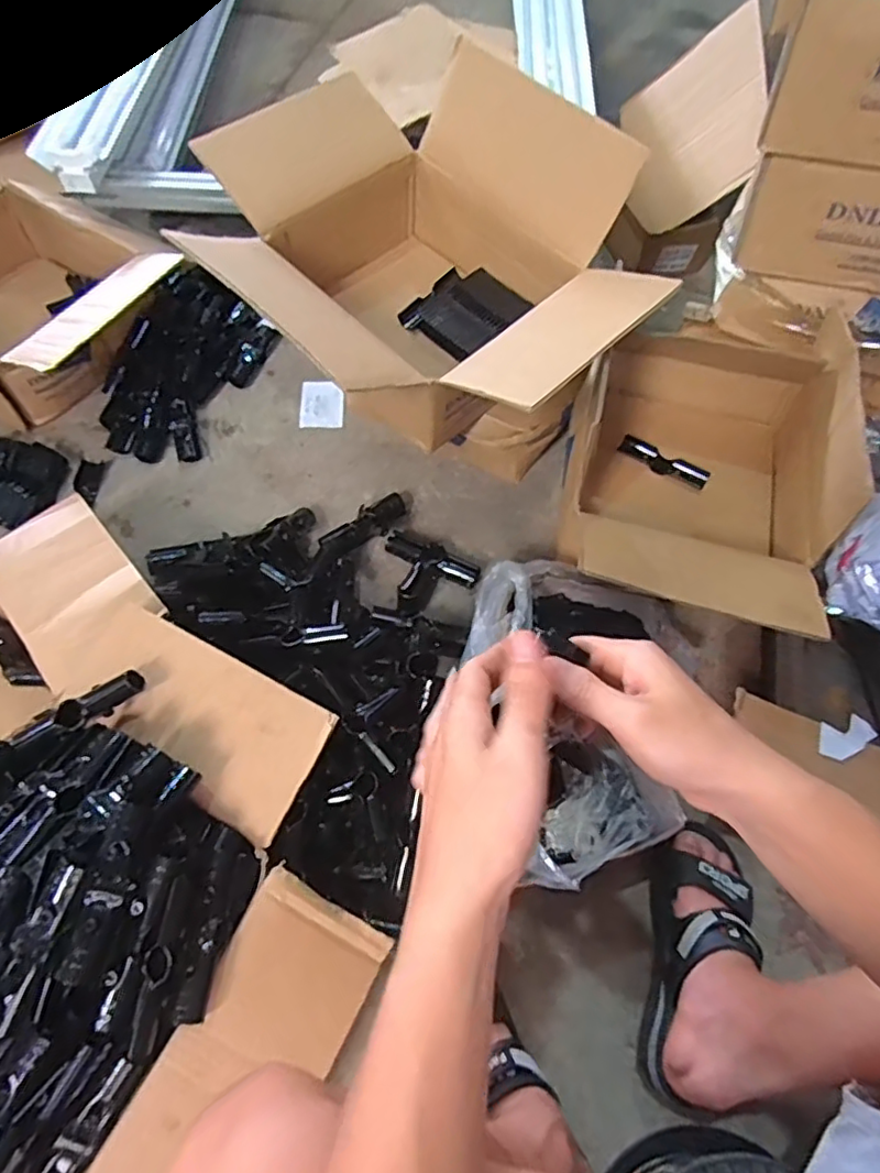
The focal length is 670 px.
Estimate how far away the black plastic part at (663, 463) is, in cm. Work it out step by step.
Edges: (620, 443), (706, 484)
Physical span ≈ 13.7 cm
Span in the image = √((706 - 620)² + (484 - 443)²) = 95 px
Depth = focal length × physical span / span in the image = 670 × 13.7 / 95 = 96.6 cm
